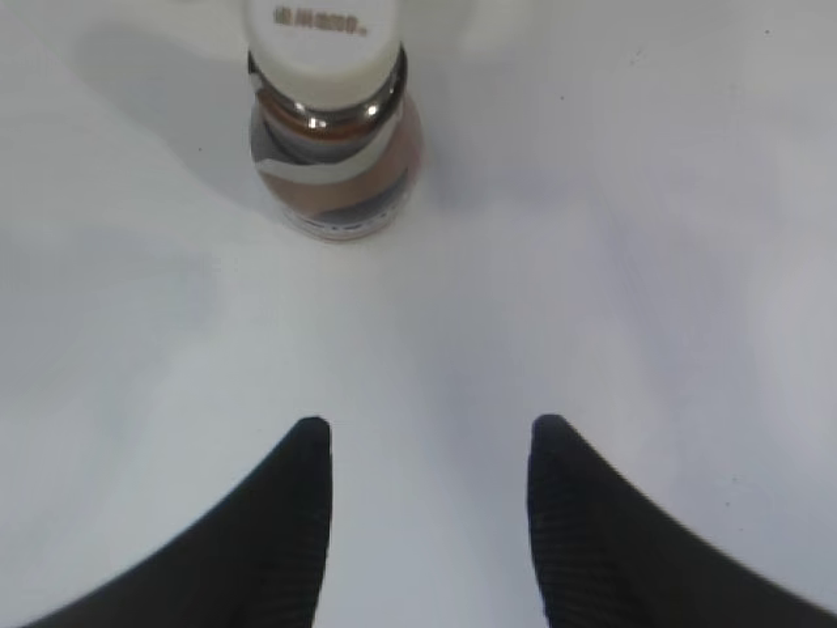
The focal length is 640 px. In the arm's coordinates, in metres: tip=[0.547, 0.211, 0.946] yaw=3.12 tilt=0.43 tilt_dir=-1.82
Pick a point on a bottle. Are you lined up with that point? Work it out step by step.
Bottle: at (335, 127)
Spot straight below the gripper: (387, 379)
Gap right in the image ~ -0.021 m
Gap up in the image ~ 0.074 m
Image right, in the arm's axes = (cos(yaw), sin(yaw)) = (cos(3.12), sin(3.12)) = (-1.000, 0.022)
Image up, in the arm's axes = (-sin(yaw), cos(yaw)) = (-0.022, -1.000)
Move = gap right * image right + gap up * image up = -0.021 * (-1.000, 0.022) + 0.074 * (-0.022, -1.000) = (0.019, -0.074) m
Target = tip + move = (0.547, 0.211) + (0.019, -0.074) = (0.566, 0.137) m
Length of the move = sqrt(0.019**2 + (-0.074)**2) = 0.076 m
Lined up (within 0.02 m)? 0.076 >= 0.02, so no
